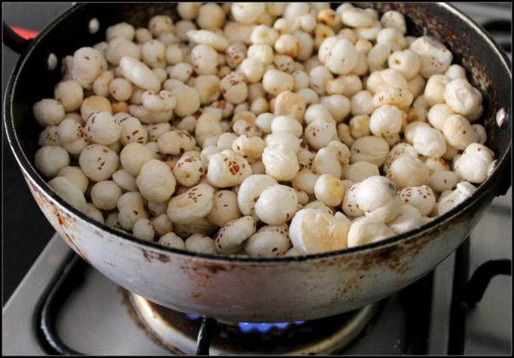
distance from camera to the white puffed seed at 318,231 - 40.8 centimeters
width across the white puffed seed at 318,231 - 2.7 centimeters
